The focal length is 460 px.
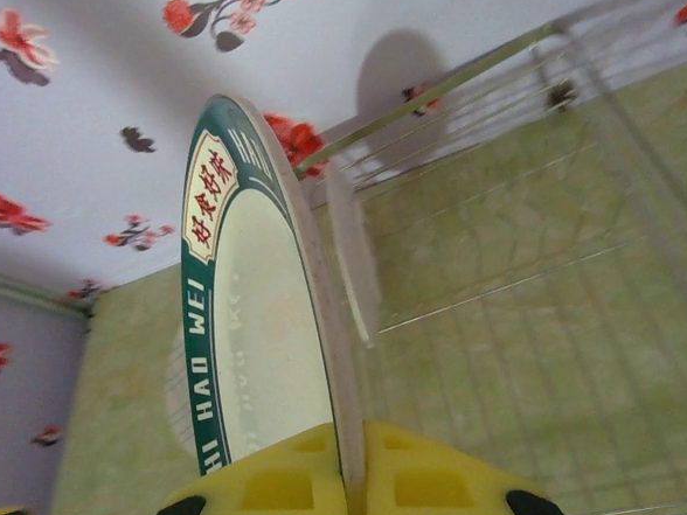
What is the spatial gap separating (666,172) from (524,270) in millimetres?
154

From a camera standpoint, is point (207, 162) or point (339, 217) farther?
point (339, 217)

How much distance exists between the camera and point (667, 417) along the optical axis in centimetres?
34.4

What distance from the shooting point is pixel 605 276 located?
406mm

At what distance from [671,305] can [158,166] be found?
550 mm

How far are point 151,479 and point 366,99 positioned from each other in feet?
1.820

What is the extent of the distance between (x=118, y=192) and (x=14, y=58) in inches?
7.83

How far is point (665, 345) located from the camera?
0.362 m

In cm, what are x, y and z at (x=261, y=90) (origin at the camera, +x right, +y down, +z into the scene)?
(-8.3, -16.8, 46.2)

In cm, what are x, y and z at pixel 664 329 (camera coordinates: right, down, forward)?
(26.3, 6.0, 36.7)

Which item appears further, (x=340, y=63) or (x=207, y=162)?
(x=340, y=63)

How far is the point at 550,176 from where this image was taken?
470 millimetres

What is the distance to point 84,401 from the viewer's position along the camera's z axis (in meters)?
0.747

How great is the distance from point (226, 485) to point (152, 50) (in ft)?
1.462

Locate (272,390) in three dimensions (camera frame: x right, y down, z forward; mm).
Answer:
(-26, 49, 165)

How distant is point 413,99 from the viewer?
47.1 centimetres

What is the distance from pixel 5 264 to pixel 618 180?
880 millimetres

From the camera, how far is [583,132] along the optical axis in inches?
18.43

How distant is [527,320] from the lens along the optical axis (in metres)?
0.427

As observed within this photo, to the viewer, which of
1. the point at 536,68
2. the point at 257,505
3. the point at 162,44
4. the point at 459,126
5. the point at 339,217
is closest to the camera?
the point at 257,505

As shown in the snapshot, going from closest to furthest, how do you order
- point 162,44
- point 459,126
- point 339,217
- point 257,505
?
point 257,505 < point 339,217 < point 162,44 < point 459,126

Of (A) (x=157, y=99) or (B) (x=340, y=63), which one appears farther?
(A) (x=157, y=99)

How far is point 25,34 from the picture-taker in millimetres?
400
